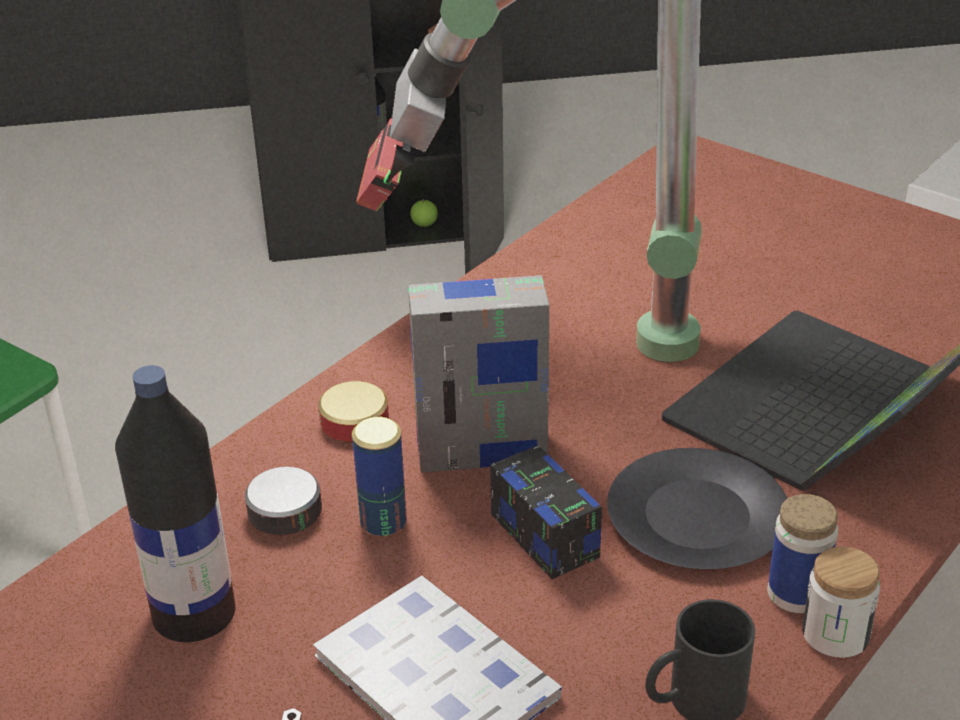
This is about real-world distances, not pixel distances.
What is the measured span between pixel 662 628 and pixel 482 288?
1.377 feet

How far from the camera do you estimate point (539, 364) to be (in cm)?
162.9

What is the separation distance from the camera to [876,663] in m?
2.523

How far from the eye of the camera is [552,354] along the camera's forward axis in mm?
1893

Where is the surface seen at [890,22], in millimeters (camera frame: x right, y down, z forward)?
(1293, -1063, 4553)

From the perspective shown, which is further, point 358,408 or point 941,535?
point 358,408

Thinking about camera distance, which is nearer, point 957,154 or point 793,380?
point 793,380

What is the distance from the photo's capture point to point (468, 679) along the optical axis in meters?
1.422

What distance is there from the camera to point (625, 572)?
1563 mm

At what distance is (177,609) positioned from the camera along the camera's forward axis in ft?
4.804

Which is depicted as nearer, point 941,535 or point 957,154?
point 941,535

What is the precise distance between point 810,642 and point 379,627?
43.8cm

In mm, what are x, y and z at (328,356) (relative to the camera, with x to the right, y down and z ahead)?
(-346, -8, 3304)

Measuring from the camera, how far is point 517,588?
1546 mm

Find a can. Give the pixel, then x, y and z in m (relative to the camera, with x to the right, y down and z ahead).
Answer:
(283,501), at (-0.220, 0.158, 1.615)

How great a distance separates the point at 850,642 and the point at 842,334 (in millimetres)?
566

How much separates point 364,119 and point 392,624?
214.7 centimetres

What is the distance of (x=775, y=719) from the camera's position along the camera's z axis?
1.395 meters
